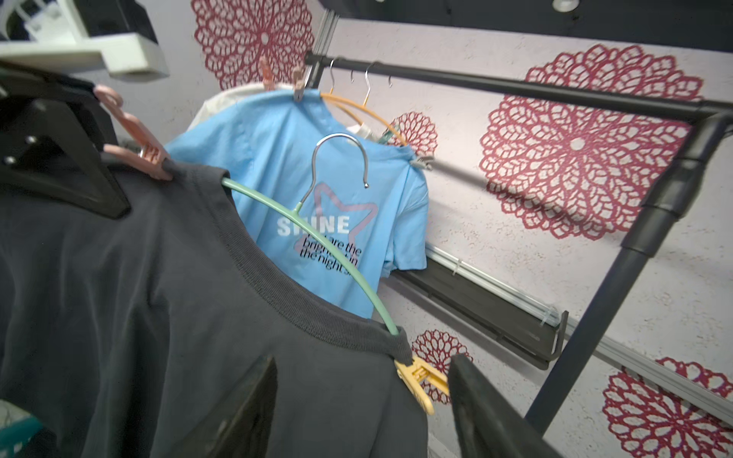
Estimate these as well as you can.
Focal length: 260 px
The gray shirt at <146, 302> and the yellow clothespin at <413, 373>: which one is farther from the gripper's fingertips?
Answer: The gray shirt.
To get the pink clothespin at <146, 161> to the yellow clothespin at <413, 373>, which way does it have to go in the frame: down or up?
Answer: Down.
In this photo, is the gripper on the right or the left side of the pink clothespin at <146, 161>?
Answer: Right.
